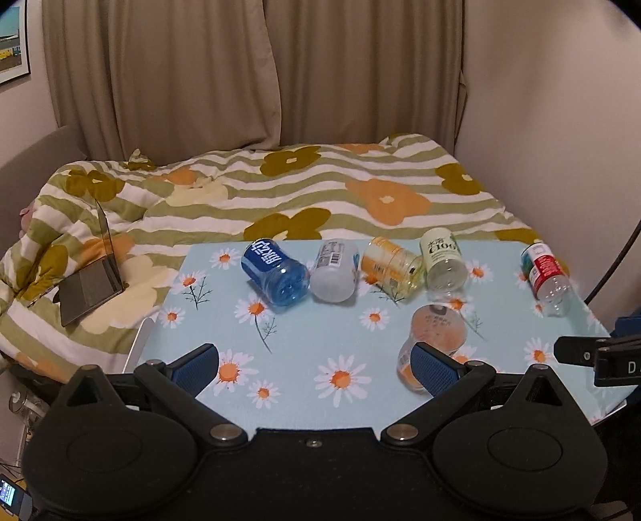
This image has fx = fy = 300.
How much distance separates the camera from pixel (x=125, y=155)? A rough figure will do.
Its depth is about 54 in.
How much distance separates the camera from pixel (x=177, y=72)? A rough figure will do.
Its depth is about 43 in.
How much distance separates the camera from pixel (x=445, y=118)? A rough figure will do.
Its depth is about 52 in.
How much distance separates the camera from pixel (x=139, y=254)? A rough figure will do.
Its depth is about 32 in.
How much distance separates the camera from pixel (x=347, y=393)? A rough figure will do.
Its depth is about 12 in.
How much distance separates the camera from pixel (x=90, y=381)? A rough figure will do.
Its depth is about 3 in.
